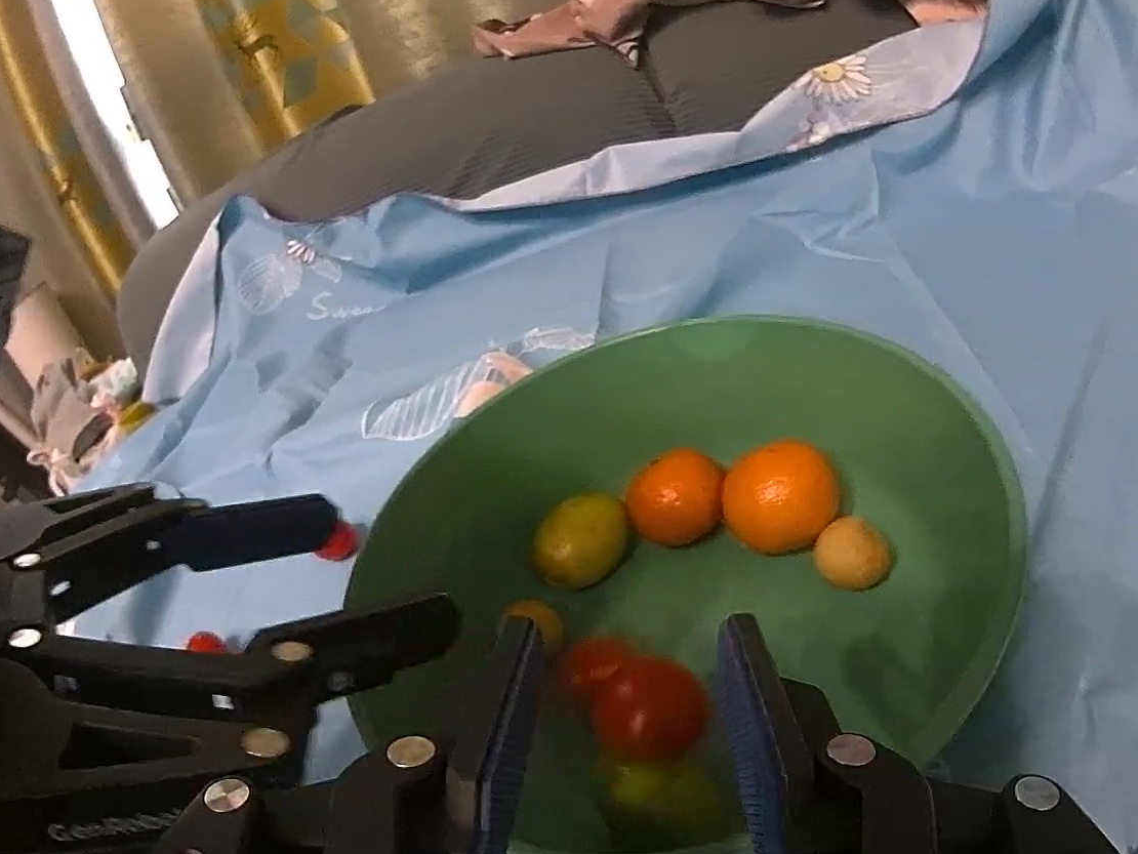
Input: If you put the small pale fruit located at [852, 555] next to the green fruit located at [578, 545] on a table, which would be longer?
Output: the green fruit
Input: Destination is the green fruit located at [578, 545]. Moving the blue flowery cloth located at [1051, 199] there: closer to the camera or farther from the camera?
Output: closer
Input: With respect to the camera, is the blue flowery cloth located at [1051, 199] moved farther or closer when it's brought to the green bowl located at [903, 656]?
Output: closer
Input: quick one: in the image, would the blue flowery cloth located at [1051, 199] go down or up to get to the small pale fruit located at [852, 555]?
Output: down
